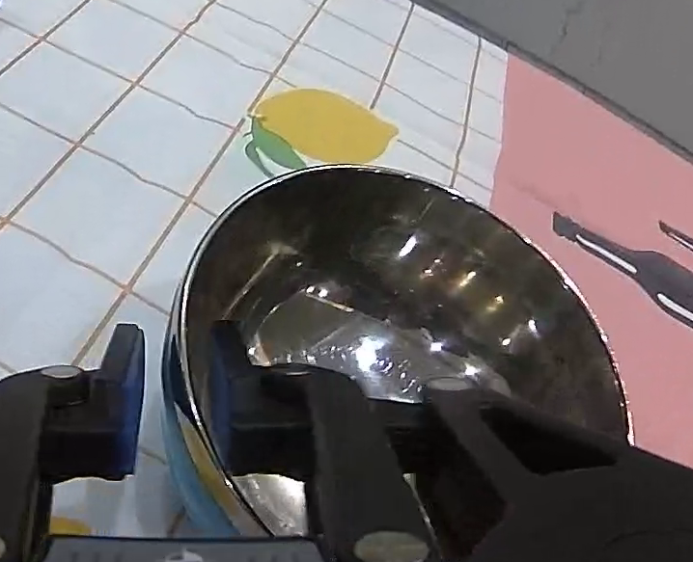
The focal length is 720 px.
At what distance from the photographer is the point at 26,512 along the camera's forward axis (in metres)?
0.065

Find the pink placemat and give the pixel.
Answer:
(662, 152)

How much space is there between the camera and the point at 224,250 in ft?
0.598

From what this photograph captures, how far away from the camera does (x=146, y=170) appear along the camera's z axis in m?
0.269

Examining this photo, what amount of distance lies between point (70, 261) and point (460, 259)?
128 millimetres

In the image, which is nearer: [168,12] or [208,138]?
[208,138]

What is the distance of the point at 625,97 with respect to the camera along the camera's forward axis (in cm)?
142.1

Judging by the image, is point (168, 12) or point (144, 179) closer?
point (144, 179)

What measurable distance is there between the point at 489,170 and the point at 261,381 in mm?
277

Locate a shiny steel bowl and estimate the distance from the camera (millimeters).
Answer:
(401, 297), 226 millimeters

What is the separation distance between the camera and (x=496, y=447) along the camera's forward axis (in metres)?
0.084

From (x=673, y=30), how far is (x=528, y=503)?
1.475m

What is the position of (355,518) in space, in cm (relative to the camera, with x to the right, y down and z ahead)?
(0.2, 2.4, 7.1)

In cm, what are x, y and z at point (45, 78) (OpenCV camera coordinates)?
(-12.5, -8.4, 27.5)

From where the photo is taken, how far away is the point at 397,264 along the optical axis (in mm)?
224

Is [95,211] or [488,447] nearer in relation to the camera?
[488,447]

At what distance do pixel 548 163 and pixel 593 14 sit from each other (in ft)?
3.623

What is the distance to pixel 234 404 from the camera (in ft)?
0.342

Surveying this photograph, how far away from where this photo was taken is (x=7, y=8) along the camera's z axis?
29.1 centimetres
